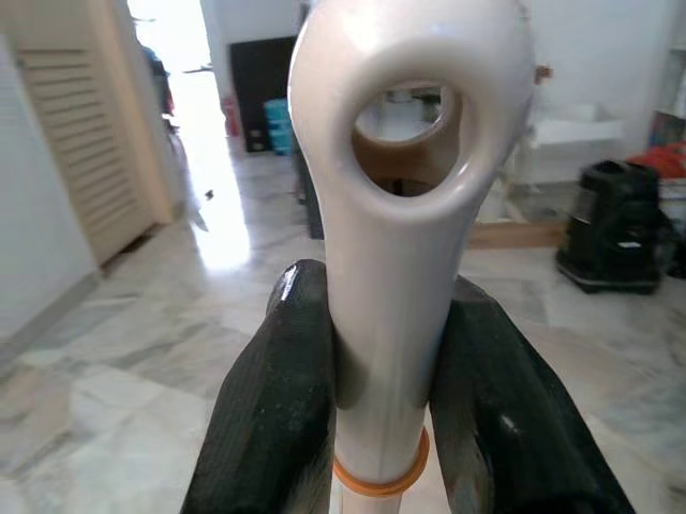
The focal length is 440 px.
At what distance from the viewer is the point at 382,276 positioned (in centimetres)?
6.4

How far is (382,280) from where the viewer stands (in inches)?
2.54

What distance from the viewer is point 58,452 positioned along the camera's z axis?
1.06 m

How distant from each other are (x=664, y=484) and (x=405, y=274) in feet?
3.67

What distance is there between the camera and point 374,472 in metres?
0.10

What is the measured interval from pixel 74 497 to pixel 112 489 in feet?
0.26

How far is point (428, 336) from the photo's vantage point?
7.3 cm

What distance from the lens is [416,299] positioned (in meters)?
0.07

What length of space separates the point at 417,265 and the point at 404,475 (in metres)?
0.07

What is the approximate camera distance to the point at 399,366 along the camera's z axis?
7.6 centimetres

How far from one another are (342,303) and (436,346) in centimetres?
2.0

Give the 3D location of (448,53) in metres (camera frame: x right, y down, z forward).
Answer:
(0.018, -0.036, 0.078)

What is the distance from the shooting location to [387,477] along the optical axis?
101 millimetres

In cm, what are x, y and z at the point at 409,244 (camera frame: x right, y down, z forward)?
(0.9, -0.1, 6.1)

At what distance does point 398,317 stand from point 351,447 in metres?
0.04

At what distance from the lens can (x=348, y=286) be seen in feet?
0.22

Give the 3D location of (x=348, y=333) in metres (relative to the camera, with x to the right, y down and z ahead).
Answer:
(0.000, 0.013, 0.073)
